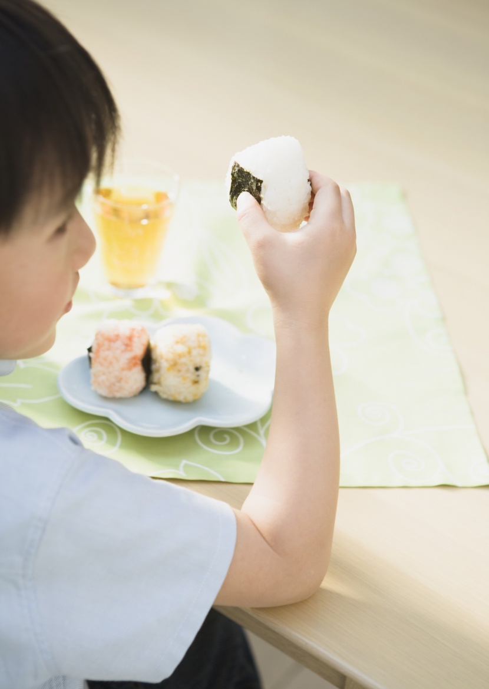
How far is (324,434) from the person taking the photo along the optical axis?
25.2 inches

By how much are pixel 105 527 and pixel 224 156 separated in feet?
2.78

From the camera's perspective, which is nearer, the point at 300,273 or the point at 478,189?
the point at 300,273

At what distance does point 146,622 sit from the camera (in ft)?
1.76

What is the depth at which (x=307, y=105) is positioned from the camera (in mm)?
1425

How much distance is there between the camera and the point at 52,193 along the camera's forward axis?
20.3 inches

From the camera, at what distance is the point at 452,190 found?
47.9 inches

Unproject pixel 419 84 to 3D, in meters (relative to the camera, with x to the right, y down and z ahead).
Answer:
(0.37, -0.55, 1.55)

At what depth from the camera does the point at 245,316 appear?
93 centimetres

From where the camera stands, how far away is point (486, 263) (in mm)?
1055

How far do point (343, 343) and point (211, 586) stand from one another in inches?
16.2

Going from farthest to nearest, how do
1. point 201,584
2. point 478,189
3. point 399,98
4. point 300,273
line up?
point 399,98 → point 478,189 → point 300,273 → point 201,584

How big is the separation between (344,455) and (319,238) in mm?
217

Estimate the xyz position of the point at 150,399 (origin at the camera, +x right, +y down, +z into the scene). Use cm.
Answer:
(-10, 6, 77)

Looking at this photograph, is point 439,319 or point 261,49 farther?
point 261,49

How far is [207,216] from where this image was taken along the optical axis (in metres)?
1.11

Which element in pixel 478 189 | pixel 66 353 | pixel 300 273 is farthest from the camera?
pixel 478 189

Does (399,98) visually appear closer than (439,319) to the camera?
No

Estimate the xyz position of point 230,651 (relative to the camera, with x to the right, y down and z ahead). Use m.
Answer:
(-0.02, 0.35, 0.83)

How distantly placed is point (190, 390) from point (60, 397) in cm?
14

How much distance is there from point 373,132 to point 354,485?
33.8 inches

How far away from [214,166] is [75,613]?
0.85 metres

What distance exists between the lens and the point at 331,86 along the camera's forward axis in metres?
1.49
